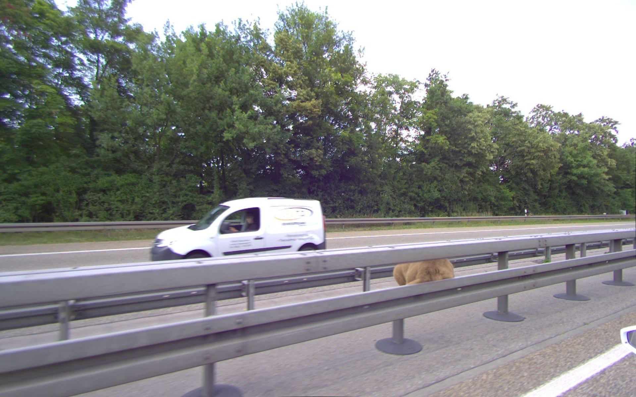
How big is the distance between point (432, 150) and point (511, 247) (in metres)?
25.0

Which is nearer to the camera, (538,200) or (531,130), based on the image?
(531,130)

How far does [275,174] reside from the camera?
21734mm

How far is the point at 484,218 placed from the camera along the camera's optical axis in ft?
93.7

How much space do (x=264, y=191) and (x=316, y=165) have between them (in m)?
3.51

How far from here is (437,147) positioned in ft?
100

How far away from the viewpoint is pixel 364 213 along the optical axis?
936 cm

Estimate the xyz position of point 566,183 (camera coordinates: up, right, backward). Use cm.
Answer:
(208, 3058, -4048)

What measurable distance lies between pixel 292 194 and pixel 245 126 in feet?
19.3

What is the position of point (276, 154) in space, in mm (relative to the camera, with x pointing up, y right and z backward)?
(2485, -2426, -18169)

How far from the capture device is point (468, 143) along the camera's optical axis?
27.7 m

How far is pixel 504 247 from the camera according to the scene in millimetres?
4535

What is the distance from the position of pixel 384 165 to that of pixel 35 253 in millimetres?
21937

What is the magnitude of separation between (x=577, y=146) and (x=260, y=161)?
126 ft

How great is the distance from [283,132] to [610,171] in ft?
156

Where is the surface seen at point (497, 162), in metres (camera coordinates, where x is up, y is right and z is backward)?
(4.24, 20.51, -37.85)

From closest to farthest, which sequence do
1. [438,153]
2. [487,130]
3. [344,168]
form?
[344,168] → [438,153] → [487,130]

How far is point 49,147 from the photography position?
51.9ft

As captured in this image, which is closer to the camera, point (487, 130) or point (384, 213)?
point (384, 213)

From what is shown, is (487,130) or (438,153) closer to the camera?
(438,153)

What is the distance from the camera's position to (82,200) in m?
15.9

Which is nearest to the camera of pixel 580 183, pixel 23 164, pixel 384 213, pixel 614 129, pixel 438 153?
pixel 23 164

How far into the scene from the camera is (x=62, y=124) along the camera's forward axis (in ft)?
50.6
